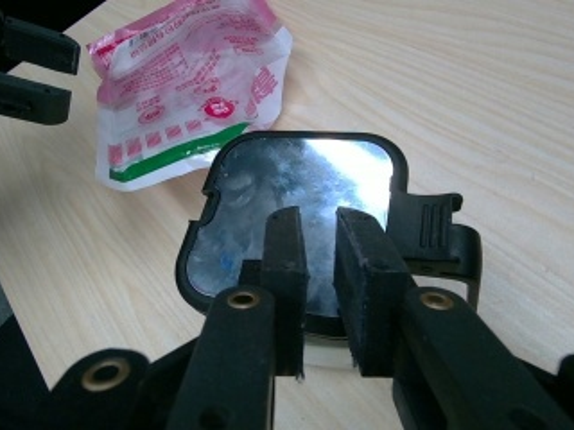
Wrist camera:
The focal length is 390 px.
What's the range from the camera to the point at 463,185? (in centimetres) 21.9
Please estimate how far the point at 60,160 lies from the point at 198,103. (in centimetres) 13.7
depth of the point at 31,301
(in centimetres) 25.1
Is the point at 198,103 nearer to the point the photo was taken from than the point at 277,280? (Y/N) N
